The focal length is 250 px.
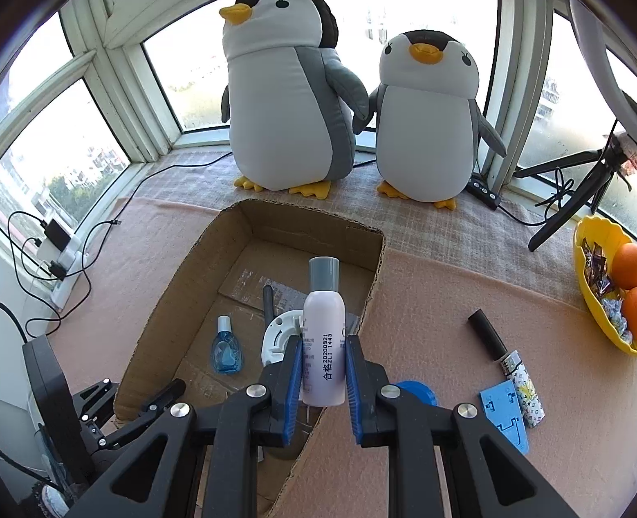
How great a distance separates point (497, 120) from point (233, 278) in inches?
15.06

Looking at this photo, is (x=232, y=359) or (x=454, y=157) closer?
(x=232, y=359)

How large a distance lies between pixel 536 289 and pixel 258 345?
318mm

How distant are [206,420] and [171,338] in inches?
7.37

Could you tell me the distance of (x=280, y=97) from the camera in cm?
23.8

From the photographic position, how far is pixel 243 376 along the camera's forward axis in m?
0.21

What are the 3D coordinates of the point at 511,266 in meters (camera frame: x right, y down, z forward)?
(0.228, 0.004, 0.236)

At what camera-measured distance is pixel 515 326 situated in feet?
0.64

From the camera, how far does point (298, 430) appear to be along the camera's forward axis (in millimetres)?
172

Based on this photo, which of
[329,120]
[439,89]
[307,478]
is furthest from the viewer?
[329,120]

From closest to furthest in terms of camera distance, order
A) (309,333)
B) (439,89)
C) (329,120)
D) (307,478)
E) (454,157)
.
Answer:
1. (309,333)
2. (307,478)
3. (439,89)
4. (454,157)
5. (329,120)

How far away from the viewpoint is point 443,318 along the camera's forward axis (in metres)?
0.22

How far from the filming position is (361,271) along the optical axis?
0.25 meters

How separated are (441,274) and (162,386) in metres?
0.32

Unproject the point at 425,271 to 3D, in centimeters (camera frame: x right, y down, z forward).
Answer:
(11.2, 1.2, 24.7)

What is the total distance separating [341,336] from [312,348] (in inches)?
0.55

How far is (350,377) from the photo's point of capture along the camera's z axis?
8.5 centimetres

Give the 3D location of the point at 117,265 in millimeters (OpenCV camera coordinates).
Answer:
(-340, 4, 329)

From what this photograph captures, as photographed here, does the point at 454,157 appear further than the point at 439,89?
Yes

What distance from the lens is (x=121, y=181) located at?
0.47 metres

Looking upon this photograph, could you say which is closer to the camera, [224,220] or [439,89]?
[439,89]

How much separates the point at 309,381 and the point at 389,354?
0.434ft

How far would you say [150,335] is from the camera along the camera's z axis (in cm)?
18.8
